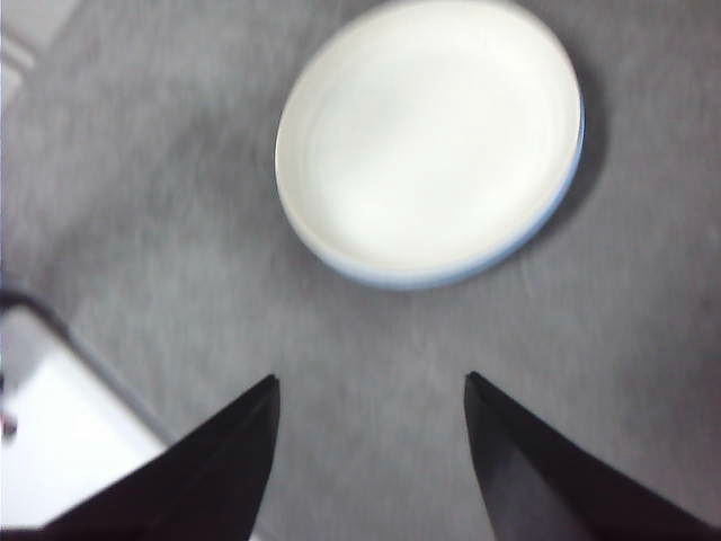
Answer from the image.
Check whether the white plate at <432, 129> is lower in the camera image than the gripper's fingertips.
No.
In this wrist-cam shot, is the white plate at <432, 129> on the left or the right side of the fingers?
From what I can see, right.
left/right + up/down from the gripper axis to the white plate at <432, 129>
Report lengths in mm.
Move the gripper 44 millimetres to the right and 34 millimetres up.
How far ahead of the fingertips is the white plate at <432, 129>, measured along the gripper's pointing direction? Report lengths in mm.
I'd say 265 millimetres.
